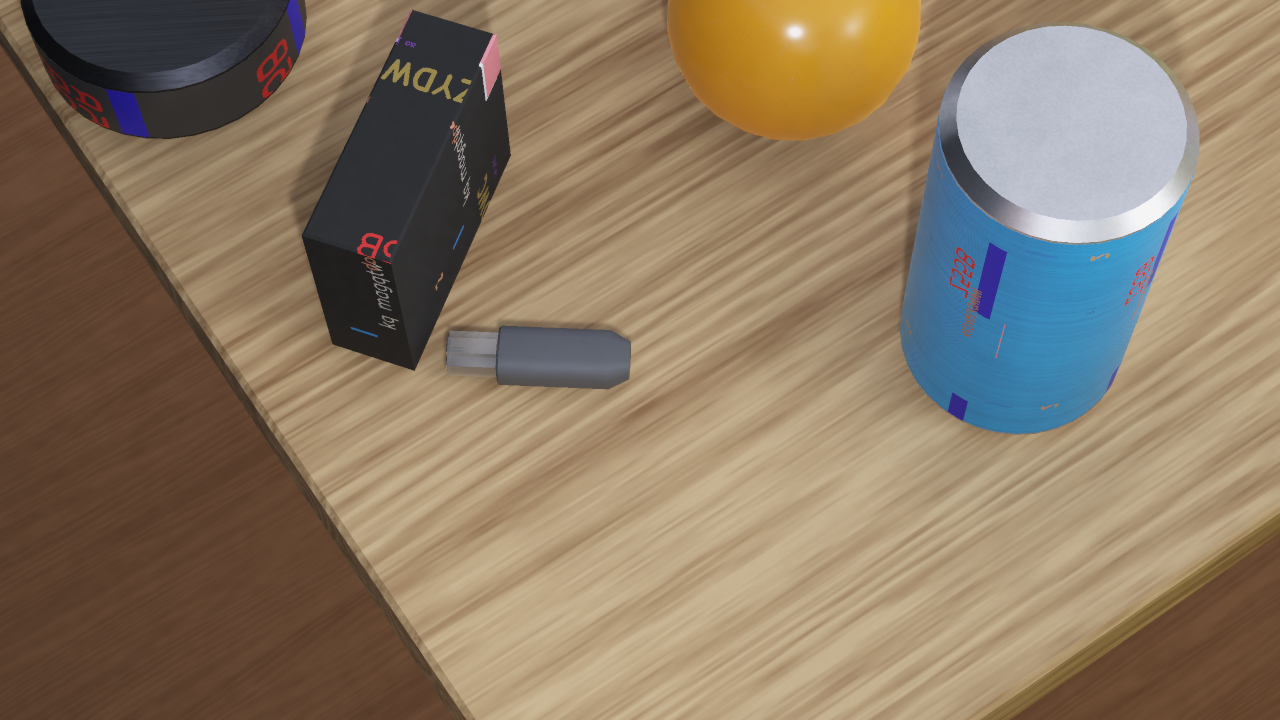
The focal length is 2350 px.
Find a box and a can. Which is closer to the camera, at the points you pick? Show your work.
Box: pixel (410, 190), depth ≈ 65.1 cm
Can: pixel (1043, 223), depth ≈ 58.3 cm
Compare the depths: 58.3 < 65.1
Closer to the camera: can
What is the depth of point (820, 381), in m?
0.698
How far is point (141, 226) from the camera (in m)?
0.725
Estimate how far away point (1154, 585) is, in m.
0.668
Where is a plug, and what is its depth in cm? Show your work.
Pixel: (541, 356)
Opposite edges: (446, 353), (630, 360)
Apparent size = √((630 − 446)² + (360 − 353)²) = 184 px
Actual size ≈ 5.4 cm
Distance = focal length × actual size / apparent size = 2350 × 5.4 / 184 = 69.0 cm
